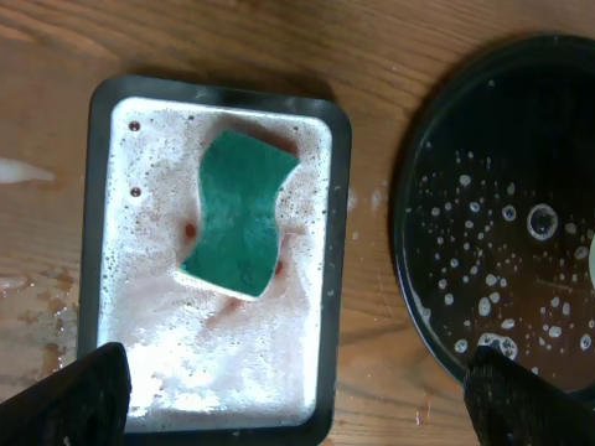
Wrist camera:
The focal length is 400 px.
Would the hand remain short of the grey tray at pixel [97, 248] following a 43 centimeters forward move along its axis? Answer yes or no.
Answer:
No
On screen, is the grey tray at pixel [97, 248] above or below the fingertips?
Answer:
The grey tray at pixel [97, 248] appears above the fingertips in the photo.
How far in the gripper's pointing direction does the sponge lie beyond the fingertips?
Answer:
20.4 centimeters or so.
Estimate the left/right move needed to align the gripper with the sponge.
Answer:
4.6 centimeters to the left or so.
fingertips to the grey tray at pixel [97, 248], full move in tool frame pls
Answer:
It's 14.7 centimeters to the left, 7.4 centimeters down and 18.5 centimeters forward.
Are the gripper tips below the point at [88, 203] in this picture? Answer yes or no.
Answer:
Yes.
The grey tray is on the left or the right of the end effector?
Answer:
The grey tray? left.
